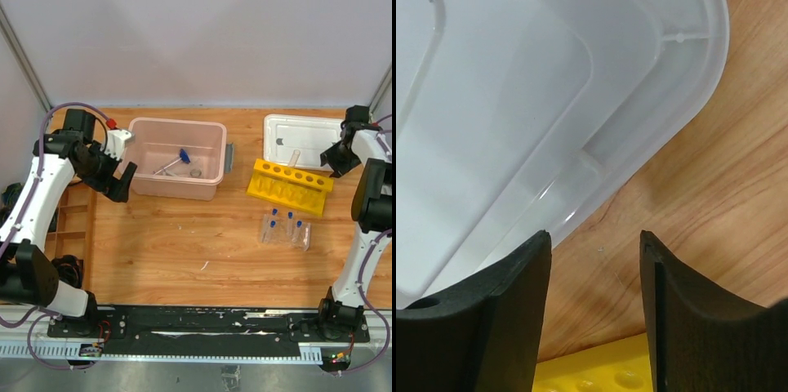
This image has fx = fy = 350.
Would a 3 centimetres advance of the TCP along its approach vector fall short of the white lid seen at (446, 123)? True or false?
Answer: true
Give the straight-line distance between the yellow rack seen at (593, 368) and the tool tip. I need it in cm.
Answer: 10.5
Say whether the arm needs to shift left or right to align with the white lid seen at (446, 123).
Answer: left
